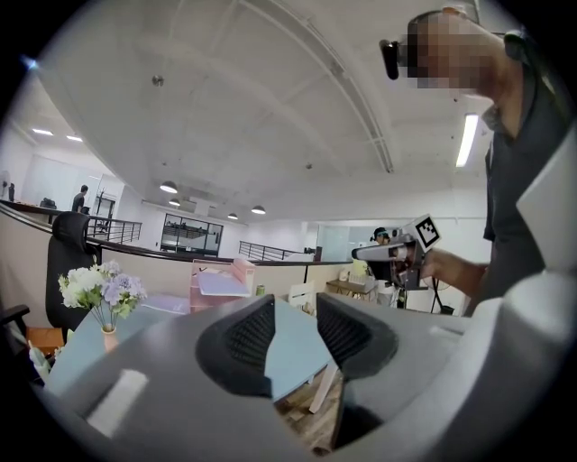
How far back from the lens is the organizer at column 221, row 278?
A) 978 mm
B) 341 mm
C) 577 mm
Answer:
C) 577 mm
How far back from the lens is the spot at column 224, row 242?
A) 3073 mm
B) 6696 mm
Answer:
B) 6696 mm
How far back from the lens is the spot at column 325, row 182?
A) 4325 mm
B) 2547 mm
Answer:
A) 4325 mm
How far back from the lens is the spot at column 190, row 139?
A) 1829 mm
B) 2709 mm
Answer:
B) 2709 mm
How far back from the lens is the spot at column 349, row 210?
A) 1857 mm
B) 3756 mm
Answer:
B) 3756 mm
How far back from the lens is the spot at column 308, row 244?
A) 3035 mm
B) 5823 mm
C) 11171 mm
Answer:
B) 5823 mm
